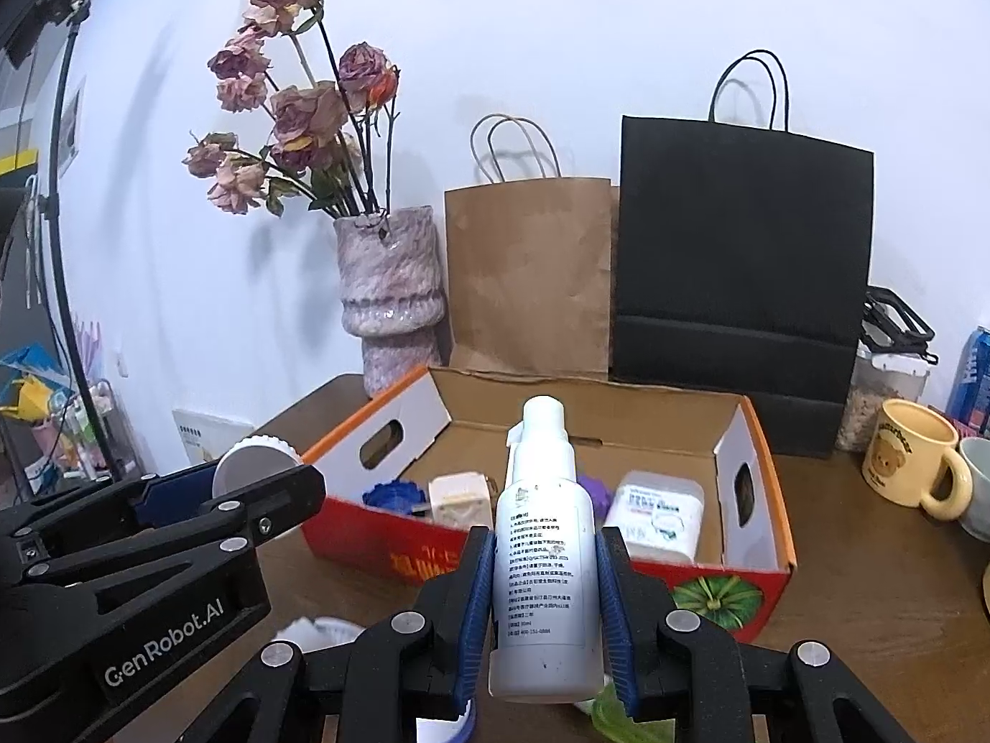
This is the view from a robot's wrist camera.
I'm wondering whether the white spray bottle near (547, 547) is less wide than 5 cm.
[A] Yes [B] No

A

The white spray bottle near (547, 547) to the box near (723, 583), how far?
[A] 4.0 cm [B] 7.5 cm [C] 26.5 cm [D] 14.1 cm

D

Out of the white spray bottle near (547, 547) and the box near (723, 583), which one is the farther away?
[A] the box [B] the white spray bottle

A

